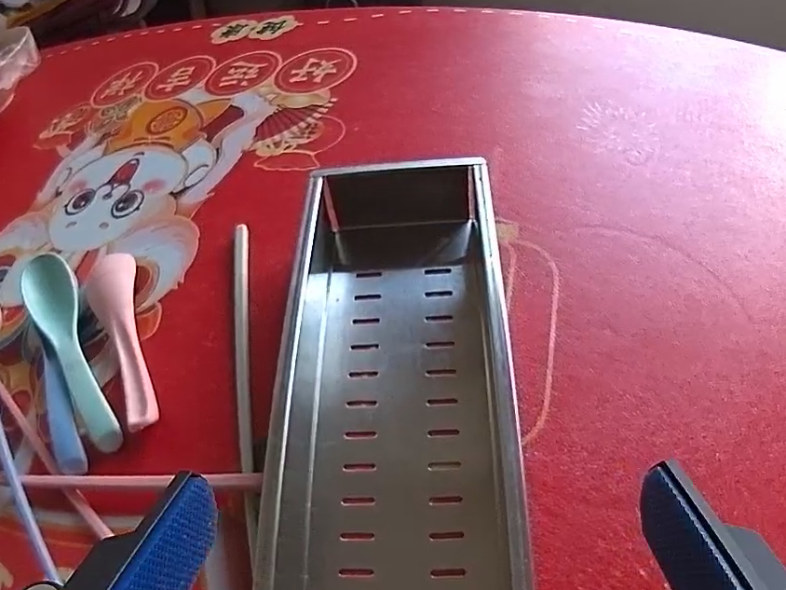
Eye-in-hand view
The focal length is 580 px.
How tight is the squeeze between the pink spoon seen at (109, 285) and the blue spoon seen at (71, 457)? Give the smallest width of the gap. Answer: 0.027 m
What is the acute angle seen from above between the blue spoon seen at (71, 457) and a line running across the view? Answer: 66 degrees
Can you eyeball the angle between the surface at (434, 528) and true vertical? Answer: 89 degrees
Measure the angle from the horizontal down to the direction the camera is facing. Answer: 50 degrees
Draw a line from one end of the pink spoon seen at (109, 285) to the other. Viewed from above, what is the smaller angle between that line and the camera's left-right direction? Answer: 67 degrees
